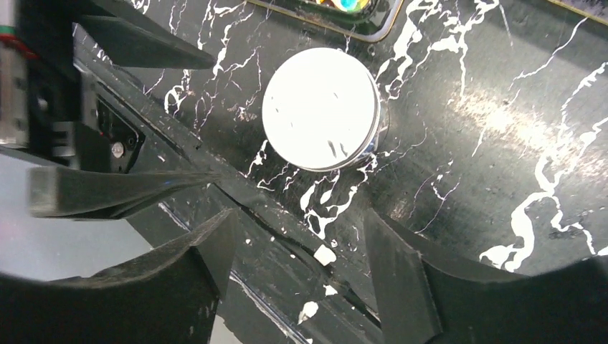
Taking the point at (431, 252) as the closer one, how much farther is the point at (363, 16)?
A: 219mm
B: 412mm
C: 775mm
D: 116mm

D

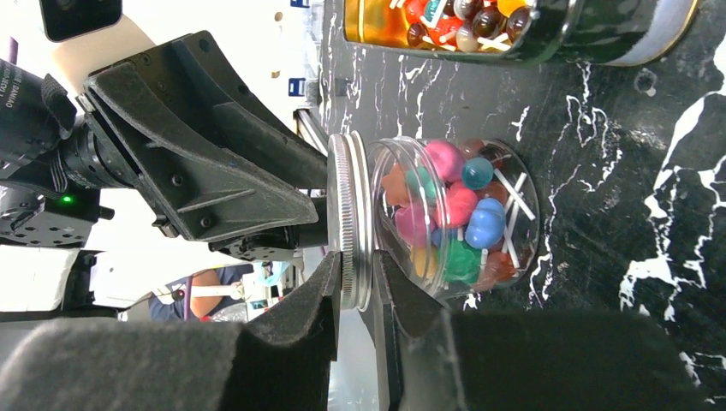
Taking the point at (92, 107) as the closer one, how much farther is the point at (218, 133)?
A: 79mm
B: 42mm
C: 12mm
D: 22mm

B

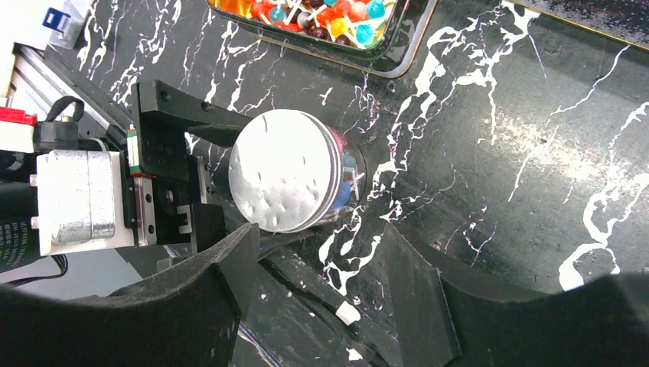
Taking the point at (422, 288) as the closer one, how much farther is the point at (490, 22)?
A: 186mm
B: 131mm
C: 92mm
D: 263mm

B

